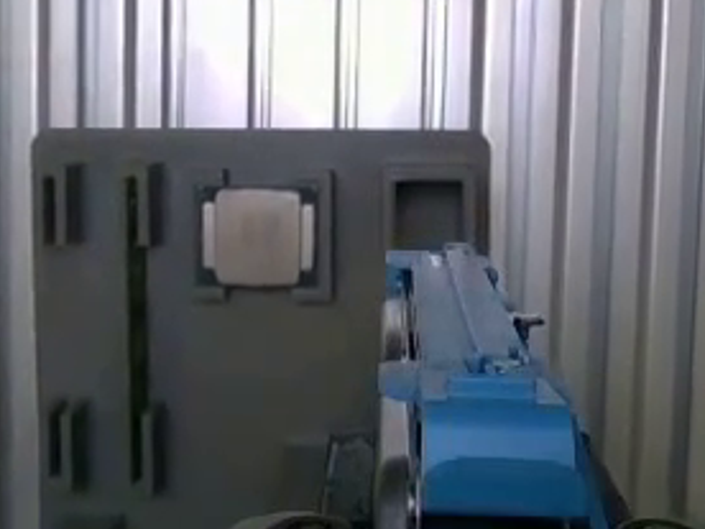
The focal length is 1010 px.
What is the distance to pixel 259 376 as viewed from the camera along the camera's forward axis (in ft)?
1.529

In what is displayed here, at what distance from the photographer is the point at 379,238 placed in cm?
45.1

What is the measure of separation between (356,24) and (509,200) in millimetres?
105

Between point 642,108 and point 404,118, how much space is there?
106 millimetres

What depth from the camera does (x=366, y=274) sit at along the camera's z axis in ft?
1.494

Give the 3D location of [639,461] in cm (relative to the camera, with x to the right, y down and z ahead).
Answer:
(13.3, 9.0, 47.0)

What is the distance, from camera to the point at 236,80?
0.450 m

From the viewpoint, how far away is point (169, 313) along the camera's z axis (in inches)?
18.20

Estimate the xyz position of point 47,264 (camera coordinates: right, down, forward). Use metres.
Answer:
(-0.138, -0.001, 0.462)

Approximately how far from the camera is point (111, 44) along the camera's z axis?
45.1cm

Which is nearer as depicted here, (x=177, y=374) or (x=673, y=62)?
(x=673, y=62)

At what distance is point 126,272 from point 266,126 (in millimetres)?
89

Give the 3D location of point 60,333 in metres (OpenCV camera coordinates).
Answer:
(-0.133, 0.031, 0.468)

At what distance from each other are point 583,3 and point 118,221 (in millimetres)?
228

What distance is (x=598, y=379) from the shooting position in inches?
18.27

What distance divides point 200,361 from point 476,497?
1.165 feet

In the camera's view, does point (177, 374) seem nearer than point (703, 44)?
No

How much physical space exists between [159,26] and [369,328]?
0.165 m

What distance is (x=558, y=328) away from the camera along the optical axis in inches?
18.13

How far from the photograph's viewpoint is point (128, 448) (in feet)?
1.468
